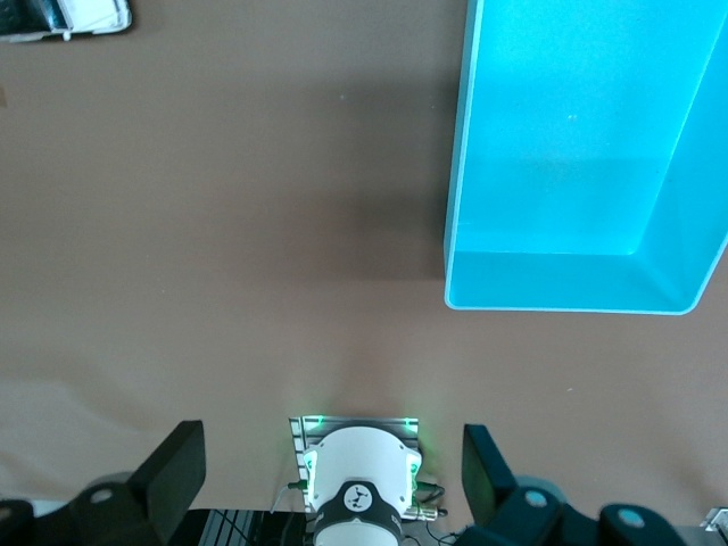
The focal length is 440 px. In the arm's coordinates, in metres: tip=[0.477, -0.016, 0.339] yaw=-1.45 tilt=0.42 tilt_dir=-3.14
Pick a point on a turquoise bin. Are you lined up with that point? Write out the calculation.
Turquoise bin: pixel (587, 205)
Where the gripper would land: (367, 165)
Offset right in the image ≈ 0.237 m
Offset up in the image ≈ -0.043 m
Image right, in the arm's axes = (cos(yaw), sin(yaw)) = (cos(-1.45), sin(-1.45)) = (0.121, -0.993)
Image up, in the arm's axes = (-sin(yaw), cos(yaw)) = (0.993, 0.121)
Move = offset right × image right + offset up × image up = 0.237 × (0.121, -0.993) + (-0.043) × (0.993, 0.121) = (-0.014, -0.241) m
Goal = tip + move = (0.477, -0.016) + (-0.014, -0.241) = (0.463, -0.257) m
Length of the move = √((-0.014)² + (-0.241)²) = 0.241 m
Lined up (within 0.02 m)? 0.241 ≥ 0.02, so no
